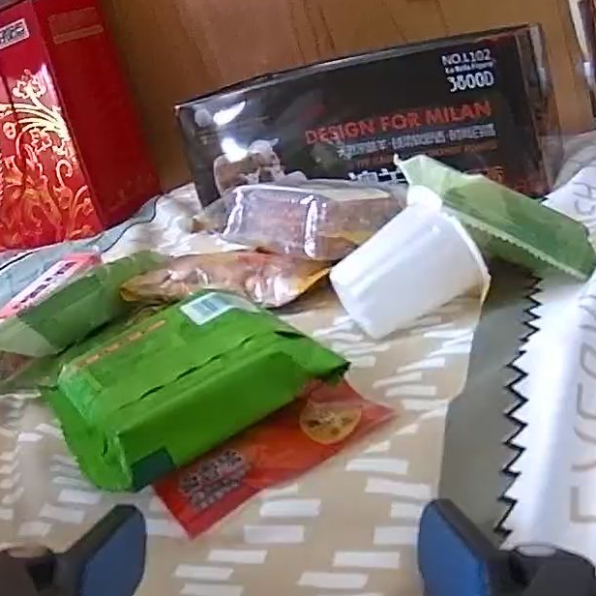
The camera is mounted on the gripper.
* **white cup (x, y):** 407,271
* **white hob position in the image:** white hob not found
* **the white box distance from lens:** not in this picture
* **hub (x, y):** hub not visible
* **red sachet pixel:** 267,456
